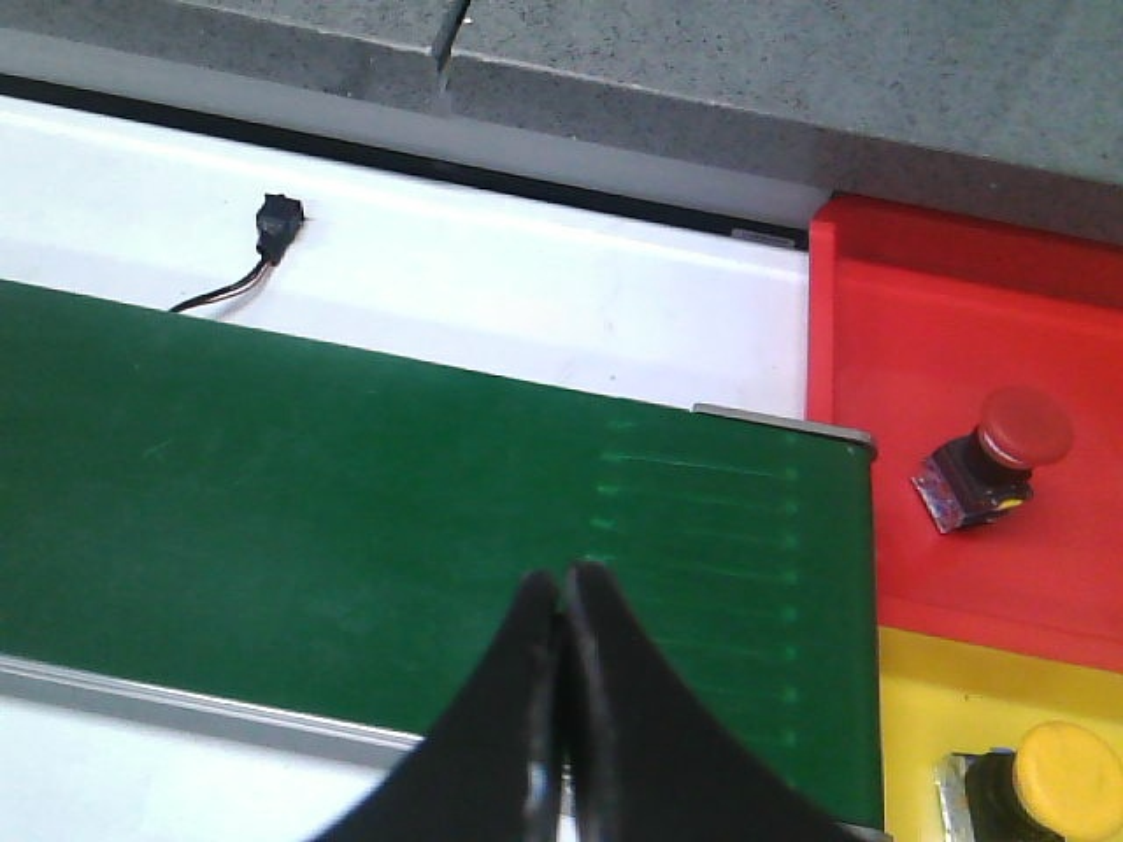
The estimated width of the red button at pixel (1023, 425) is 3.7 centimetres.
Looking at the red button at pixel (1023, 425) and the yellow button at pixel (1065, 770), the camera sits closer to the yellow button.
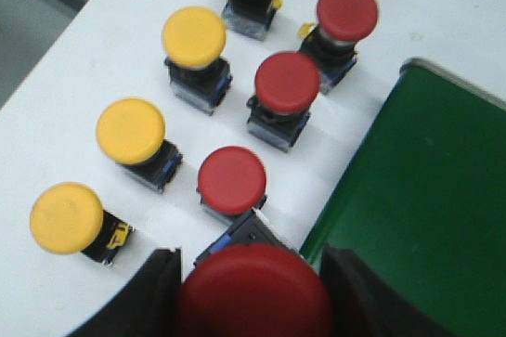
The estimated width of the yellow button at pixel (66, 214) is 3.8 centimetres.
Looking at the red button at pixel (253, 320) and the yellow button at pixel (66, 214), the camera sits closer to the red button.
